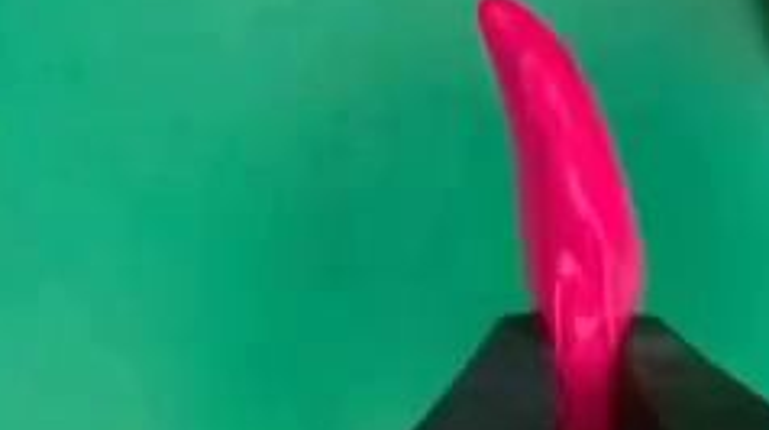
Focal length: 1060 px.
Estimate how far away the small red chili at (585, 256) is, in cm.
10.6
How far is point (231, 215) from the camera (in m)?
0.135
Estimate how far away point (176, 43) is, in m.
0.135
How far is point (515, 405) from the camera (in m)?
0.084
